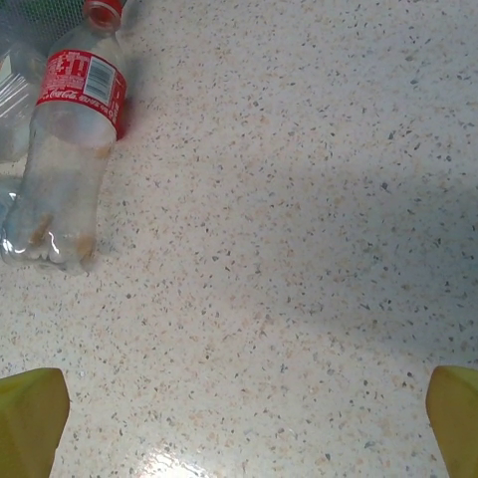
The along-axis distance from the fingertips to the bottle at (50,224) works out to 17.7 centimetres.
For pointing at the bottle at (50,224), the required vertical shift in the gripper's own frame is down.
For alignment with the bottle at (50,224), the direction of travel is left.
